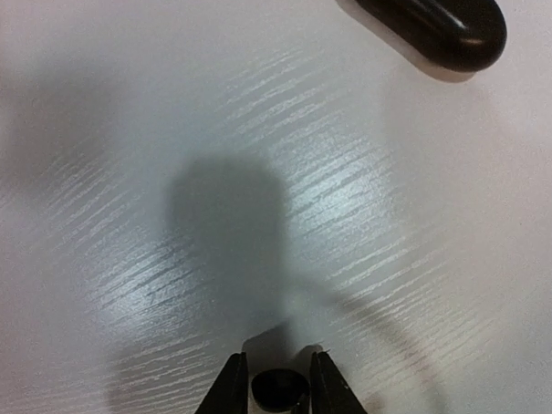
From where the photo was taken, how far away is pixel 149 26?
0.324 ft

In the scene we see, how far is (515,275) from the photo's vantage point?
3.68 inches

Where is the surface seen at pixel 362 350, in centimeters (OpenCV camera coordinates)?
(2.9, 4.9, 9.5)

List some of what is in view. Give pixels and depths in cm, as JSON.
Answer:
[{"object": "black earbud", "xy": [278, 389], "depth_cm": 8.6}, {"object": "closed black case", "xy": [433, 19], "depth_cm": 7.8}]

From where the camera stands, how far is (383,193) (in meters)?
0.096

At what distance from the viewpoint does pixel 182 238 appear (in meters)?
0.097

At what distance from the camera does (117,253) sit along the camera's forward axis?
0.098 m

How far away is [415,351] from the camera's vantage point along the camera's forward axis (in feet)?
0.310

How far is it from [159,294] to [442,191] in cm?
10.2

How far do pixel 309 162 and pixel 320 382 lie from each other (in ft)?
0.213

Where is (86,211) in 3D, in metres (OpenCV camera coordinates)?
(-0.069, 0.002, 0.099)

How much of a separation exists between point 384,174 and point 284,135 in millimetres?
34

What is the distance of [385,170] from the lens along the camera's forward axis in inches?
3.76

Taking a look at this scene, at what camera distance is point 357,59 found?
9.6cm

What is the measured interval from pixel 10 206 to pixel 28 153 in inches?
0.97
